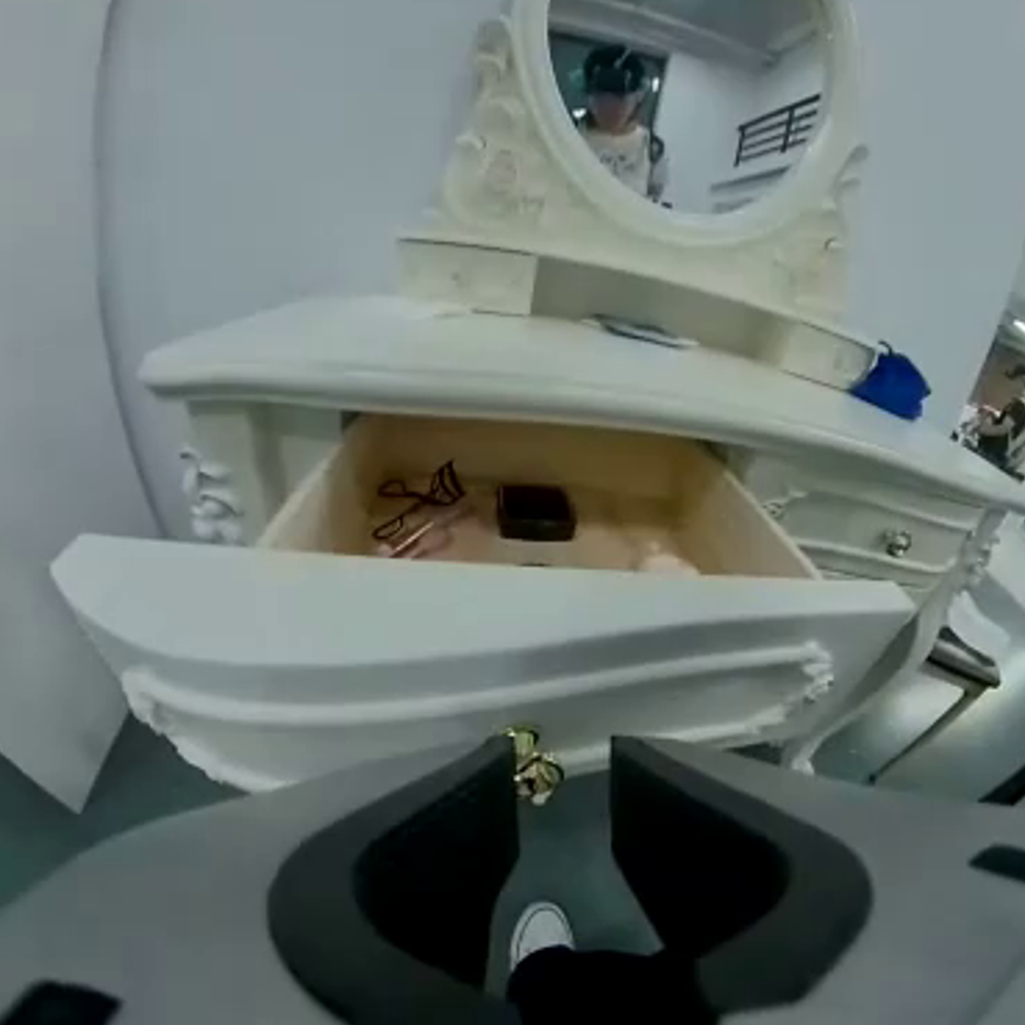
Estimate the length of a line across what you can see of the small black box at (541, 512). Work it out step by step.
Actual size ≈ 6.6 cm
Opposite edges: (495, 512), (573, 512)
Apparent size = 573 - 495 = 78 px
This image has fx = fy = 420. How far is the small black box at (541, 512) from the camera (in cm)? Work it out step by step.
Distance from the camera = focal length * actual size / apparent size = 420 * 6.6 / 78 = 35.5 cm
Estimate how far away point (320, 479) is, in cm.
22.8
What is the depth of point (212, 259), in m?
0.481
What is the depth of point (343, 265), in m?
0.528
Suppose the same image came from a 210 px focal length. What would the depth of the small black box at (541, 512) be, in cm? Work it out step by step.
Distance from the camera = focal length * actual size / apparent size = 210 * 6.6 / 78 = 17.8 cm
